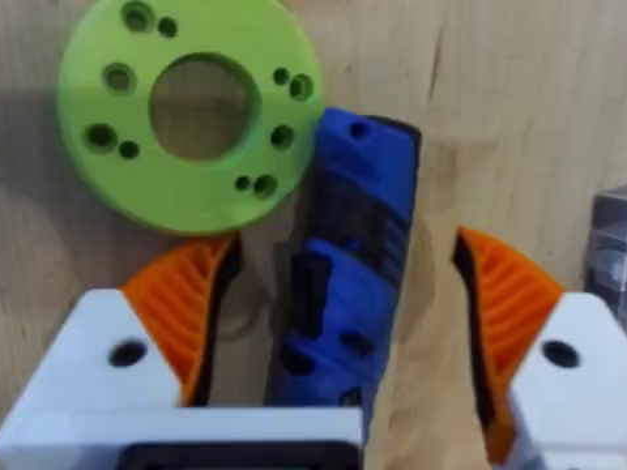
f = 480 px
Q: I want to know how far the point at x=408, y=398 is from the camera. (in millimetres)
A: About 269 millimetres
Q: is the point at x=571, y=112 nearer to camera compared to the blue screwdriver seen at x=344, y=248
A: No
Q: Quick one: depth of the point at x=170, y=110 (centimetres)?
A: About 17.6 centimetres
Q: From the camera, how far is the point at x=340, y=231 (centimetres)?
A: About 18.0 centimetres
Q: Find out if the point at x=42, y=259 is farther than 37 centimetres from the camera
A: No
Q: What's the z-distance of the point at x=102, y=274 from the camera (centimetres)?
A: About 18.5 centimetres
